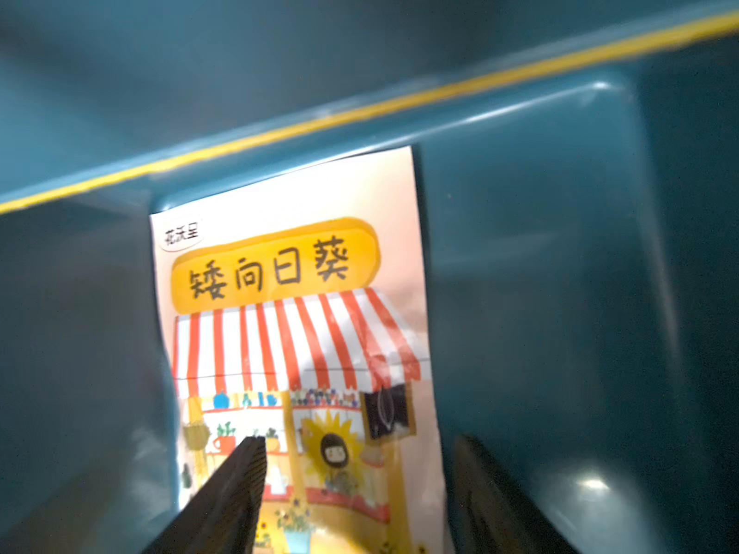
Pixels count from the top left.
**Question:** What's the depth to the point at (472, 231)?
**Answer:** approximately 4.0 in

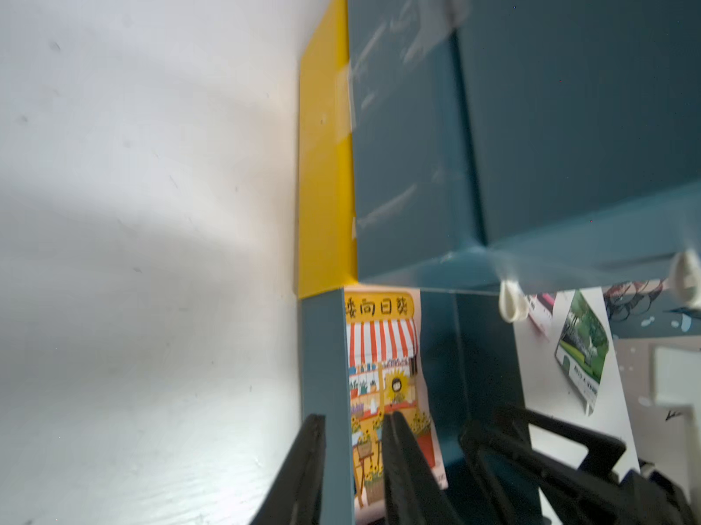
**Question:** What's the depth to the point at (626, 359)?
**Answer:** approximately 24.3 in

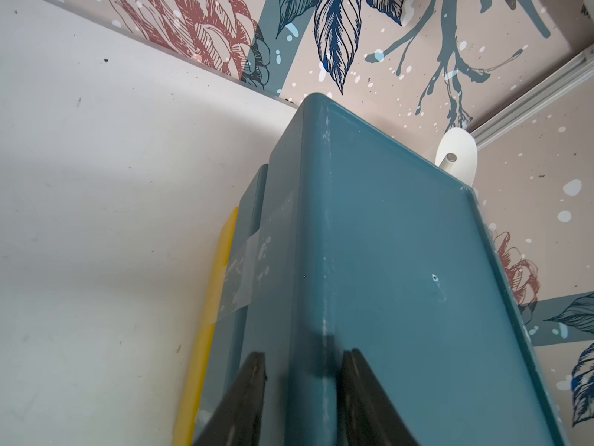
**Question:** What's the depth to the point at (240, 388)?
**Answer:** approximately 2.9 in

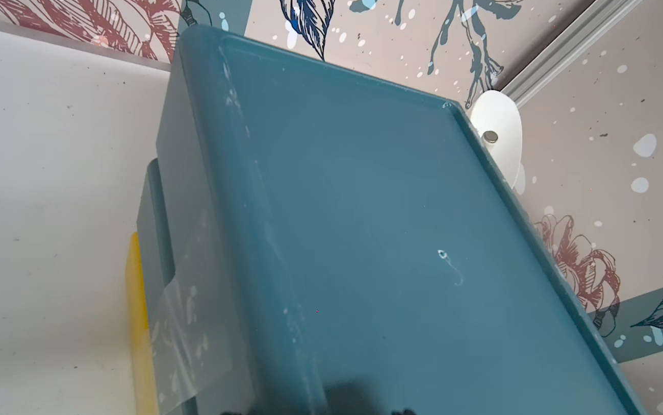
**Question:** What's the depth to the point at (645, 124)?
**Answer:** approximately 24.1 in

